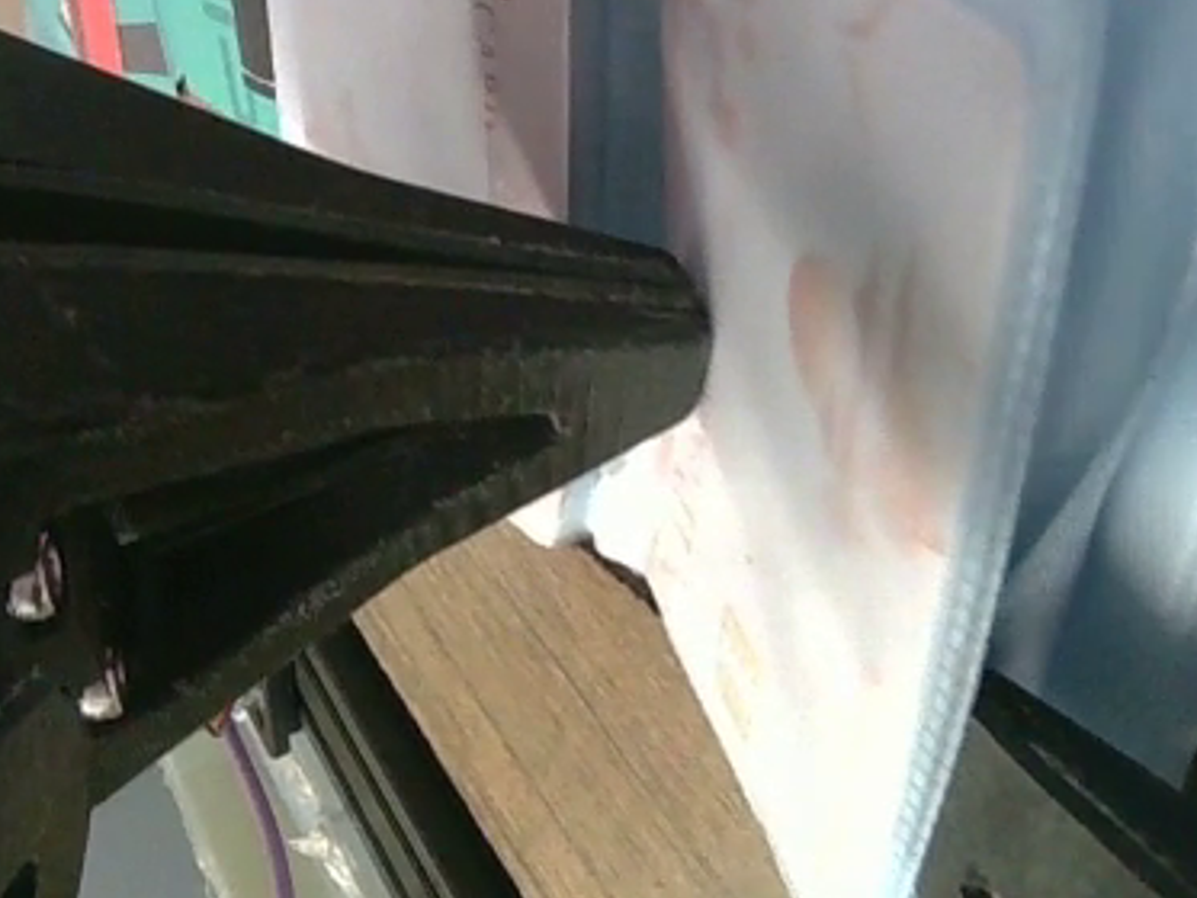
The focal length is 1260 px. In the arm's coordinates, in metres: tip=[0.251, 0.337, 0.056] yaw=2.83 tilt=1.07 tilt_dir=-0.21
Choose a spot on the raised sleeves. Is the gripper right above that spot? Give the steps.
Raised sleeves: at (900, 258)
Going straight down, the gripper lands at: (780, 613)
Offset right in the image: about 0.007 m
Offset up in the image: about 0.039 m
Image right, in the arm's axes = (cos(yaw), sin(yaw)) = (cos(2.83), sin(2.83)) = (-0.952, 0.307)
Image up, in the arm's axes = (-sin(yaw), cos(yaw)) = (-0.307, -0.952)
Move = offset right * image right + offset up * image up = 0.007 * (-0.952, 0.307) + 0.039 * (-0.307, -0.952) = (-0.019, -0.035) m
Goal = tip + move = (0.251, 0.337) + (-0.019, -0.035) = (0.232, 0.302) m
Length of the move = sqrt((-0.019)^2 + (-0.035)^2) = 0.040 m
Lined up (within 0.02 m)? 0.040 >= 0.02, so no
